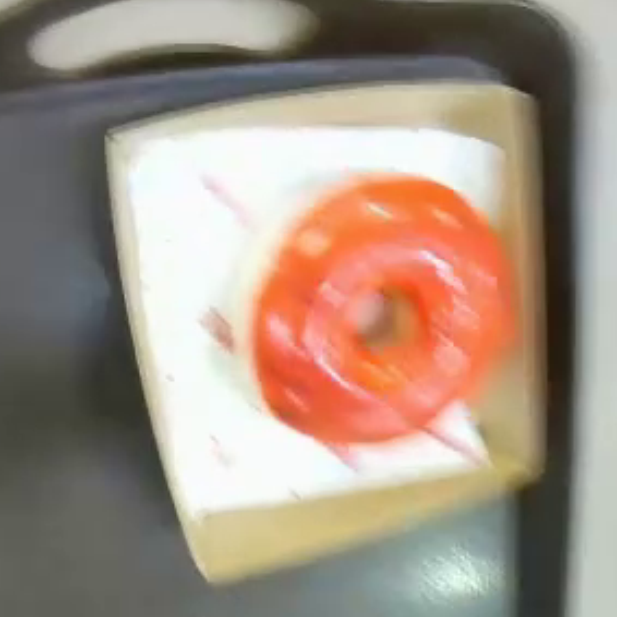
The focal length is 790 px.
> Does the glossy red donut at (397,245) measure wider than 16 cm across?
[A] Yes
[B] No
B
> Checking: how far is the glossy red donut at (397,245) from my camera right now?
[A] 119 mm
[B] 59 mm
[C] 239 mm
C
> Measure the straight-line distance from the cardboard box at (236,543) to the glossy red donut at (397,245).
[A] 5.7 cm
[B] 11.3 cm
B
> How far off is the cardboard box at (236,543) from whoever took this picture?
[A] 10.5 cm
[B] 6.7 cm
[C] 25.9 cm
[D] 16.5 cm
C
